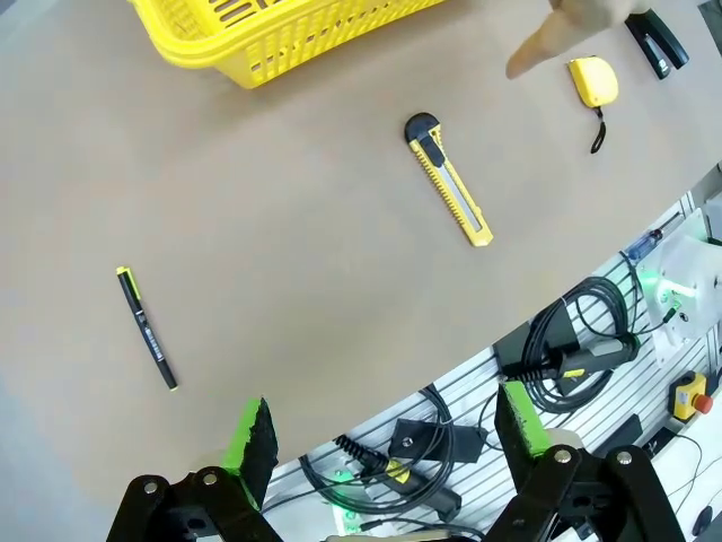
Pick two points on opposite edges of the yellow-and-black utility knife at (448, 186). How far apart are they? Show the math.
Actual size ≈ 14.4 cm
Edges: (414, 114), (477, 247)
Size in the image = √((477 - 414)² + (247 - 114)²) = 147 px
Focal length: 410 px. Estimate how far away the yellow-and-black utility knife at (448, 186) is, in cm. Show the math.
Depth = focal length × actual size / size in the image = 410 × 14.4 / 147 = 40.2 cm
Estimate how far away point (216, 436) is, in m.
0.393
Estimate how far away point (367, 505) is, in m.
0.555
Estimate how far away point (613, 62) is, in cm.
40.0
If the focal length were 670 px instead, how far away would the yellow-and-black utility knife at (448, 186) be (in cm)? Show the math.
Depth = focal length × actual size / size in the image = 670 × 14.4 / 147 = 65.6 cm
